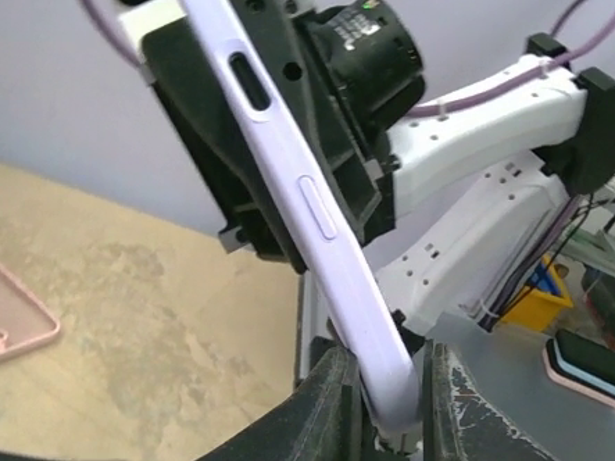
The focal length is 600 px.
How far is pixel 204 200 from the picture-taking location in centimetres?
83.0

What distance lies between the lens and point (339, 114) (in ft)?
0.869

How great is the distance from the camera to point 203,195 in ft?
2.710

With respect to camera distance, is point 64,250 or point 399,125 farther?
point 64,250

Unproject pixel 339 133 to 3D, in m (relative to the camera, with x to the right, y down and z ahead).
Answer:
(0.015, -0.041, 0.262)

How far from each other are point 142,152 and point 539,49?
20.30 inches

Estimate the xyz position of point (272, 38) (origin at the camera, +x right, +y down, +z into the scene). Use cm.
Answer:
(-1.2, -7.6, 24.6)

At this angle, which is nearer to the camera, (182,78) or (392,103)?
(182,78)

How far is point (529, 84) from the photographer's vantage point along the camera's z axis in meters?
0.448

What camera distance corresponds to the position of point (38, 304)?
0.598 meters

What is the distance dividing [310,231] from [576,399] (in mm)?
824

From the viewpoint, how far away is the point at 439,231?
0.543 metres

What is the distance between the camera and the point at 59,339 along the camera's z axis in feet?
1.928

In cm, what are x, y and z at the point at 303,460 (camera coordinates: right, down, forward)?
(0.0, 3.0, 7.8)

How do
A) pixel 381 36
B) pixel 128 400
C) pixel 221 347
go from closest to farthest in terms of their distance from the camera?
pixel 381 36
pixel 128 400
pixel 221 347

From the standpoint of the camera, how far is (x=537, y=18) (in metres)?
0.694

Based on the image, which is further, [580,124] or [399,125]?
[580,124]

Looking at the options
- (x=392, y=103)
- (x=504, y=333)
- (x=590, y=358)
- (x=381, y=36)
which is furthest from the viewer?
(x=504, y=333)

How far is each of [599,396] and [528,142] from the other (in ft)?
1.860

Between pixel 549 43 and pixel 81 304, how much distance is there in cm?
50.2

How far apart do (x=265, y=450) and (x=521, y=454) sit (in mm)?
35

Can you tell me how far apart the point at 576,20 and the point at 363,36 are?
1.589ft

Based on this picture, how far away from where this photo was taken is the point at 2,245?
66.3 centimetres
